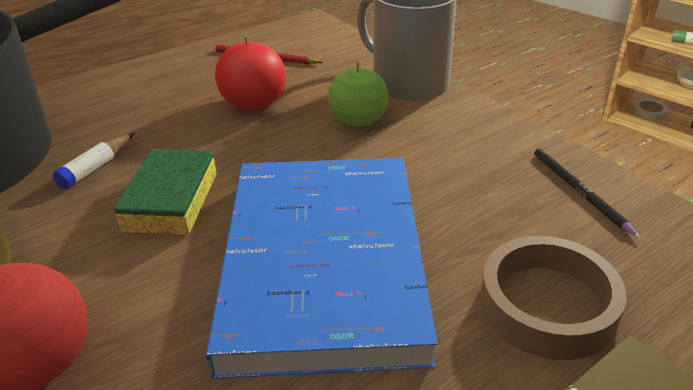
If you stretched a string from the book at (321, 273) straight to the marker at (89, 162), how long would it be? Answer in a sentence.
The segment joining the book at (321, 273) and the marker at (89, 162) has a length of 26.6 cm.
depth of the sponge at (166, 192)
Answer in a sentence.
Seen from the camera, the sponge at (166, 192) lies at a depth of 51.1 cm.
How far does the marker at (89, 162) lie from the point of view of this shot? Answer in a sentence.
The camera is separated from the marker at (89, 162) by 57.0 cm.
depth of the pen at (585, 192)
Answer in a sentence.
In this image, the depth of the pen at (585, 192) is roughly 52.9 cm.
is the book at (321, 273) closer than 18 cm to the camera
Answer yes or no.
No.
